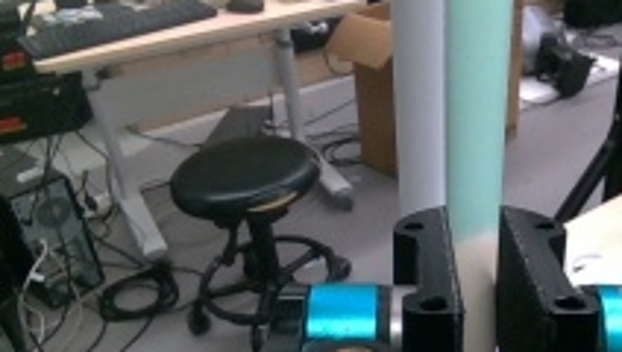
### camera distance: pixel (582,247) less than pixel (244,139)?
Yes.

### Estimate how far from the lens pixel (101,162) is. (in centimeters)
250 cm.

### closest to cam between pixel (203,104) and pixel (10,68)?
Pixel (203,104).

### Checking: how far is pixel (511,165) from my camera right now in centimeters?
212 cm.

